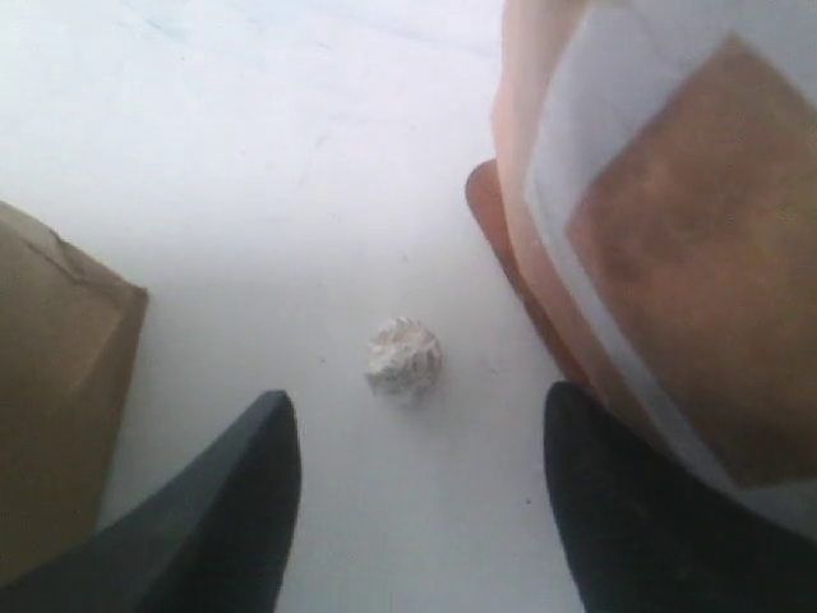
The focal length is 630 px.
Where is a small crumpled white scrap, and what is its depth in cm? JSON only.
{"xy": [404, 358], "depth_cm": 14.9}
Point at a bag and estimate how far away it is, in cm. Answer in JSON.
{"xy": [50, 383], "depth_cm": 14.1}
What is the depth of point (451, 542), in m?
0.134
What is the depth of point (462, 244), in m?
0.157
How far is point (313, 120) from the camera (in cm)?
17.6
